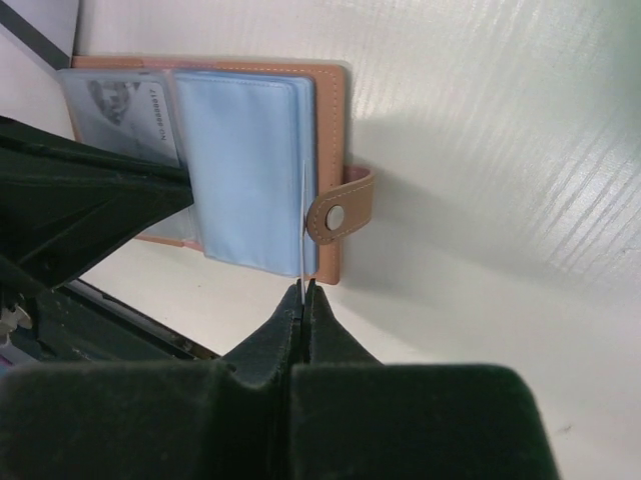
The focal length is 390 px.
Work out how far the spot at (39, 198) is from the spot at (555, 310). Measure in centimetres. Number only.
22.1
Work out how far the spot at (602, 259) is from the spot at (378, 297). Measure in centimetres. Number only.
9.7
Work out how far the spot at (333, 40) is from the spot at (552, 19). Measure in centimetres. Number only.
7.3
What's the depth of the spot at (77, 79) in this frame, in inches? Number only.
7.5
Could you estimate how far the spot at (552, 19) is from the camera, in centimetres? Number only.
12.1
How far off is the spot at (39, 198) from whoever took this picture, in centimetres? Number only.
15.8
